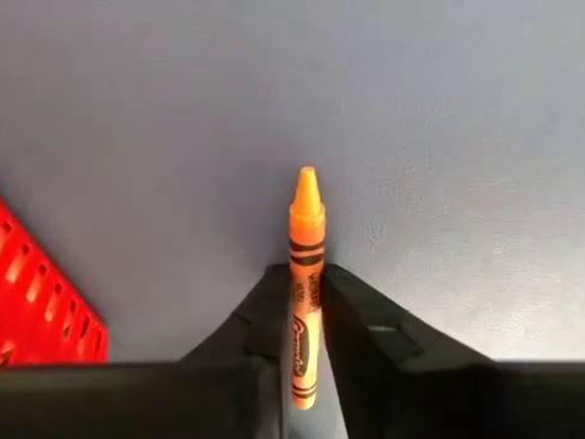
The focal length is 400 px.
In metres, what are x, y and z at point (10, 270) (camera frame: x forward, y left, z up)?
(0.084, 0.063, -0.011)

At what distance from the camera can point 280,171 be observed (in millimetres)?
85

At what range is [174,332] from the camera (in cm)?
11.3

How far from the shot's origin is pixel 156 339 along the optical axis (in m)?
0.115

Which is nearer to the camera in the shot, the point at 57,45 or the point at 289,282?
the point at 57,45

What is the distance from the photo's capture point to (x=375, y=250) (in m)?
0.099

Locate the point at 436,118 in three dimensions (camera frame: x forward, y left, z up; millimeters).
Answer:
(80, -28, 20)

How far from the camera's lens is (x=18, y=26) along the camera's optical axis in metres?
0.065

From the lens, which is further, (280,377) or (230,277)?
(230,277)

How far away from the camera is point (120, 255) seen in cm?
9.5

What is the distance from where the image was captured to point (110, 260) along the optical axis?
0.315 feet

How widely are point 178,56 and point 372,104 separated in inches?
1.47

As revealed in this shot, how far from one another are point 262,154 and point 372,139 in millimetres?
23

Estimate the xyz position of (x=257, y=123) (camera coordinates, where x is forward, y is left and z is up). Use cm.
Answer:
(7.9, 0.7, 1.9)

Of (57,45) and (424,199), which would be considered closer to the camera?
(57,45)

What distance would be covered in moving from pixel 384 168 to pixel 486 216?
0.029 m

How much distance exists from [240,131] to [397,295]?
0.062 metres

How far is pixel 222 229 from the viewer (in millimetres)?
93

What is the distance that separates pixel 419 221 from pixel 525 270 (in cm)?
3.5

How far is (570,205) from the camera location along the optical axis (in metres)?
0.095
